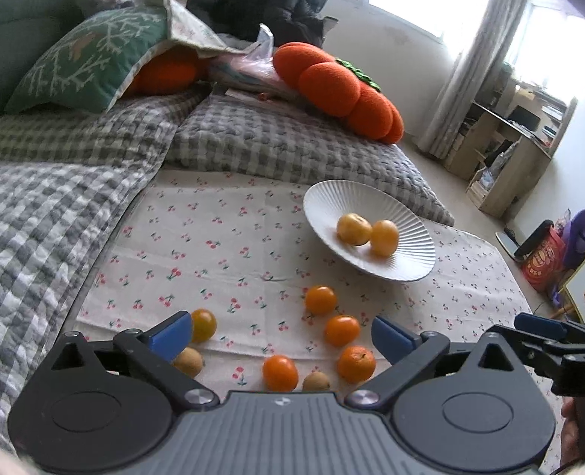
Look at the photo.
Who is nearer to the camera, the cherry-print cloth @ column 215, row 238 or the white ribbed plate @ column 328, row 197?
the cherry-print cloth

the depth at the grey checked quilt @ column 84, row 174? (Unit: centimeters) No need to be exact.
29 cm

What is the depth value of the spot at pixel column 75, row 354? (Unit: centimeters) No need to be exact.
7 cm

